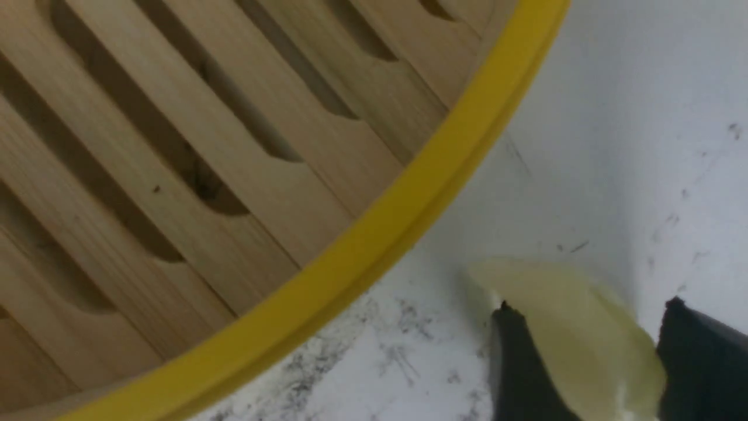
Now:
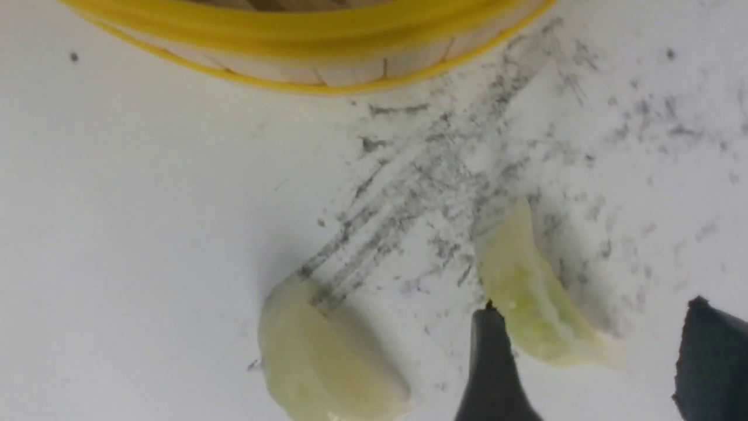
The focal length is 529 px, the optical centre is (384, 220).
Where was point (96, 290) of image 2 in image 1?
out of view
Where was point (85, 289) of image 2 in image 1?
out of view
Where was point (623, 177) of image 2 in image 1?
out of view
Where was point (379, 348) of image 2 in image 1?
out of view
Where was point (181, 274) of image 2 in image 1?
out of view
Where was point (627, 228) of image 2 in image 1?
out of view
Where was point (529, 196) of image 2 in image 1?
out of view
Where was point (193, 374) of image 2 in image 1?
out of view
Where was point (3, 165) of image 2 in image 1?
out of view
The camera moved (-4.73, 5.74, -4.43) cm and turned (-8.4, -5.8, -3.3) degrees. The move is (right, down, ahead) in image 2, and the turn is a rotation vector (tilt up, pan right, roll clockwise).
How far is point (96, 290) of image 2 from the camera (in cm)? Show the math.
Same point in image 1: out of view, so can't triangulate
Estimated depth ≈ 17.4 cm
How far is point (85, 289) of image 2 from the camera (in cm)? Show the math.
Same point in image 1: out of view, so can't triangulate
Estimated depth ≈ 17.4 cm
